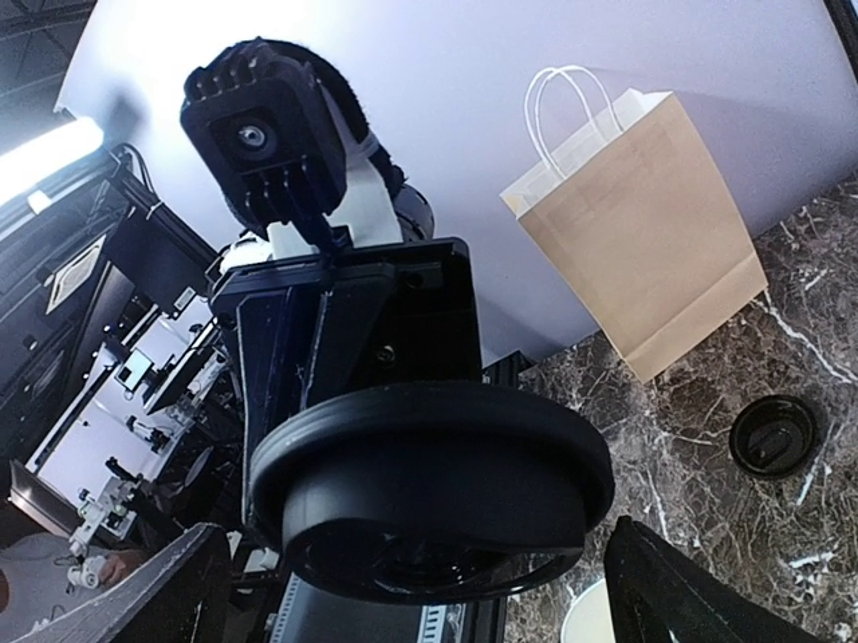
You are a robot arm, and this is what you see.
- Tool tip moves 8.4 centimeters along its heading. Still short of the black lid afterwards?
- Yes
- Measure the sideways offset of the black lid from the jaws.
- Right by 33.7 centimeters
